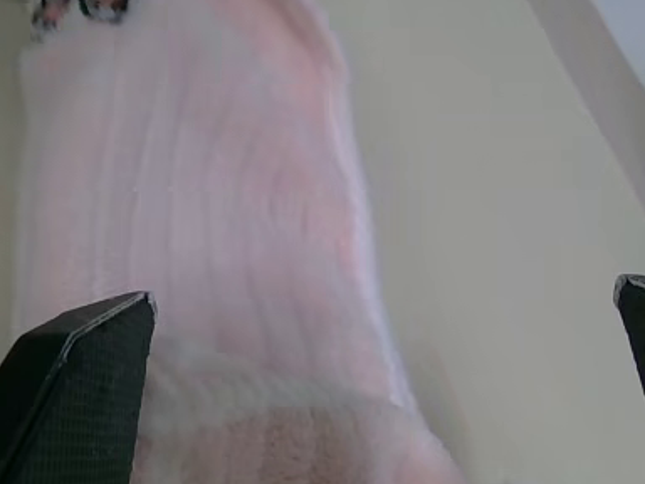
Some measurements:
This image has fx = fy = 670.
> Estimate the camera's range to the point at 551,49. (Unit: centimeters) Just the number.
59.0
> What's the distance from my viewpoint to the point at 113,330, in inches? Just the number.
3.4
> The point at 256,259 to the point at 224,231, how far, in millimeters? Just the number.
11
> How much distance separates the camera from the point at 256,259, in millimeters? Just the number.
174
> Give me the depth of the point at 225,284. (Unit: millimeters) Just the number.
161
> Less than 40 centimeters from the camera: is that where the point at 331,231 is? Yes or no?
yes
